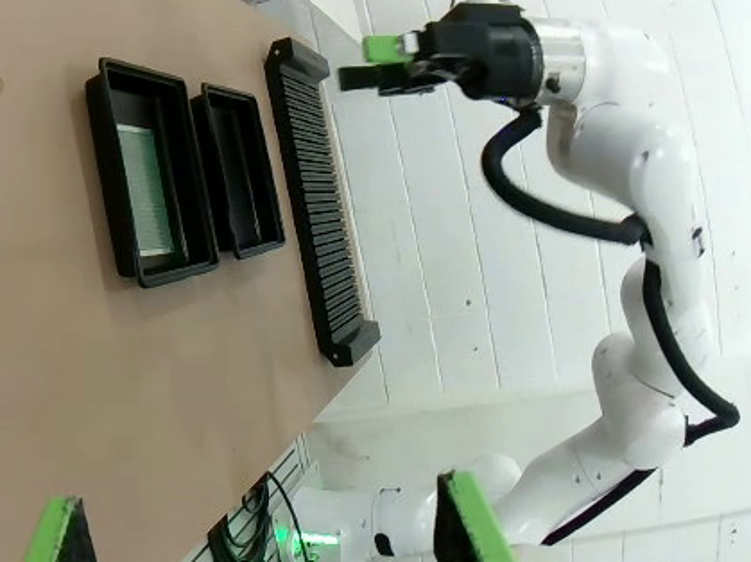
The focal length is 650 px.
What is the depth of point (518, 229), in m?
1.923
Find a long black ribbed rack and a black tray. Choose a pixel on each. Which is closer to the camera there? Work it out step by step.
Long black ribbed rack: pixel (345, 335), depth ≈ 96.1 cm
Black tray: pixel (162, 235), depth ≈ 58.4 cm
Comparison: 58.4 < 96.1
Closer to the camera: black tray
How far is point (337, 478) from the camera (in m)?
2.219
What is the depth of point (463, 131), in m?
1.932
